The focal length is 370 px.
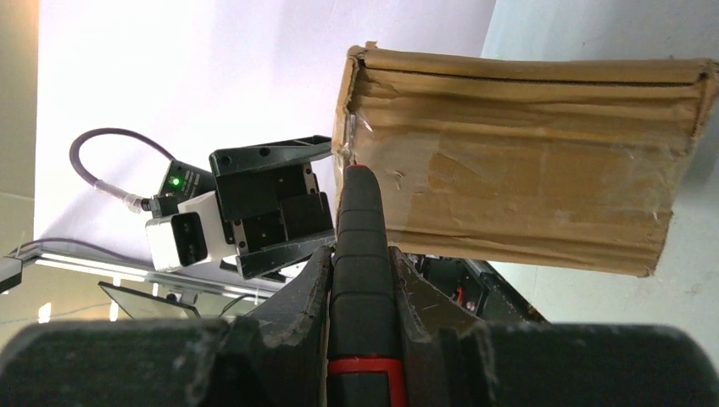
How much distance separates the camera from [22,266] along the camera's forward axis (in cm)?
77.0

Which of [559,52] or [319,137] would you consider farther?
[559,52]

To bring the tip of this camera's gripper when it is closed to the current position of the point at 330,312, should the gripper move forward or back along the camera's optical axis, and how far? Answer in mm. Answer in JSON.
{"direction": "back", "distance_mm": 47}

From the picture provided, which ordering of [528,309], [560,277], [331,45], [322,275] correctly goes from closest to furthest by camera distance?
[322,275], [560,277], [528,309], [331,45]

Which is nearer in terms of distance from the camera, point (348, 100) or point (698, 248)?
point (348, 100)

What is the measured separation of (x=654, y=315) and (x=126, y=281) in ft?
3.352

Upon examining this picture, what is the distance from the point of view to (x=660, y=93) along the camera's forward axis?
19.7cm

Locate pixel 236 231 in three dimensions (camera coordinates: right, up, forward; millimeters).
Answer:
(-110, -24, 315)

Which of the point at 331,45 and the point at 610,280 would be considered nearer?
the point at 610,280

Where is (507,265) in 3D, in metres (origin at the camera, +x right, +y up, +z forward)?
(0.199, -0.085, 0.502)

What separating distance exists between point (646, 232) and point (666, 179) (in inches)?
1.33

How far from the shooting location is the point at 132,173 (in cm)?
85.3

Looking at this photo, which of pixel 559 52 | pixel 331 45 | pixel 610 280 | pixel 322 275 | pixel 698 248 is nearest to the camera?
pixel 322 275

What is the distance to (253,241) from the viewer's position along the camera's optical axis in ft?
1.054

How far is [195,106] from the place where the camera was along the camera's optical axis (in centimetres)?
83.0

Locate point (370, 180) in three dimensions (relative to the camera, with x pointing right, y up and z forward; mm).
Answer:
(3, 10, 160)

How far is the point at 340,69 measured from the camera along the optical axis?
83.3cm

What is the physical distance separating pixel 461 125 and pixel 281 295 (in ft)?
0.542

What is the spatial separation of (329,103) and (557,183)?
0.693 meters

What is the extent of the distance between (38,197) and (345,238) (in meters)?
1.049

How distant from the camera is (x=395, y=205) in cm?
23.6

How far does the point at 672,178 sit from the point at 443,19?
0.734 metres

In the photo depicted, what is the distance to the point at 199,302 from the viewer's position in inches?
36.32

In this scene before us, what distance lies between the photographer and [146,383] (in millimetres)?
31

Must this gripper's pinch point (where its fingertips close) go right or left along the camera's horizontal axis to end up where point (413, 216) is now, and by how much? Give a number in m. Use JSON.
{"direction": "right", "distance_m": 0.033}

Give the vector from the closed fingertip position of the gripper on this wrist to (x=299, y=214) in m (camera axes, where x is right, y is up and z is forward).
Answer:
(-0.058, 0.009, 0.190)

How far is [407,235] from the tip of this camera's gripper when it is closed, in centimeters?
9.6
